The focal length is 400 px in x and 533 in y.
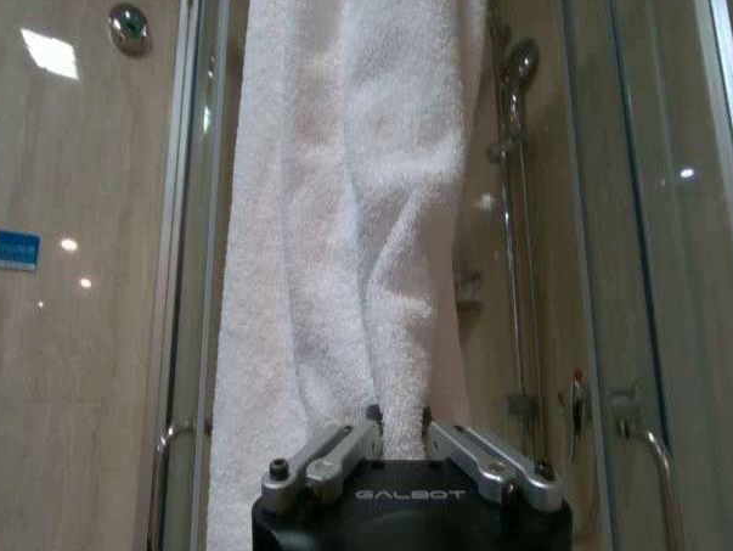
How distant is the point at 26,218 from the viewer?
0.894 m

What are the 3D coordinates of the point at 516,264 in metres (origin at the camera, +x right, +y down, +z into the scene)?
(0.437, -0.024, 1.137)

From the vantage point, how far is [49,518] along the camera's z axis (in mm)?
826

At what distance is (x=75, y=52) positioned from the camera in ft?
3.254

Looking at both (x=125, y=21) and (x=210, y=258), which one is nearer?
(x=210, y=258)

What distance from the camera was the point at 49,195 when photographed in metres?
0.920

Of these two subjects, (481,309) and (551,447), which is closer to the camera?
(551,447)

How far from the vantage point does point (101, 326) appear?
923 millimetres

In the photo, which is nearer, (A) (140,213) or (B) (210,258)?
(B) (210,258)

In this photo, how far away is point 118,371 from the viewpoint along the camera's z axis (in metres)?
0.923

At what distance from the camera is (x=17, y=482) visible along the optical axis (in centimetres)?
81.3

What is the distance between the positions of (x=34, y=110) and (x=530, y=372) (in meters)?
1.315

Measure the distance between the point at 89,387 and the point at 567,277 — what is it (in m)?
1.148

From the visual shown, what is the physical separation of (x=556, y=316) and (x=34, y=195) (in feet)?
4.159

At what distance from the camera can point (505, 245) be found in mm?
1176

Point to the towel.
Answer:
[348, 206]

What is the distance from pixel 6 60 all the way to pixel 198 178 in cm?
65.2

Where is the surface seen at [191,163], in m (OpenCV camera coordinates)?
(-0.295, -0.141, 0.670)
